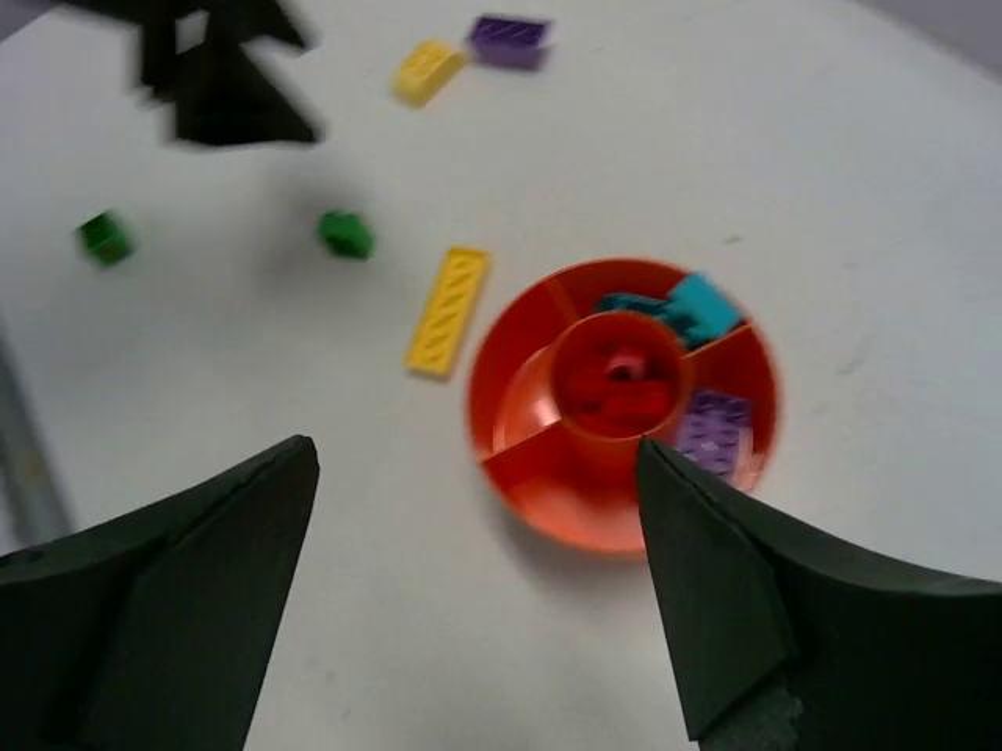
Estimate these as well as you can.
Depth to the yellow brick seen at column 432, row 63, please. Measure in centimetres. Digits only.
50

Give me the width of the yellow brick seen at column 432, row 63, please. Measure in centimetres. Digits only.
3

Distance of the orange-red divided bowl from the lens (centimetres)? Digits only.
35

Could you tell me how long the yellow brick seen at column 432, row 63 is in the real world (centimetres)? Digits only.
6

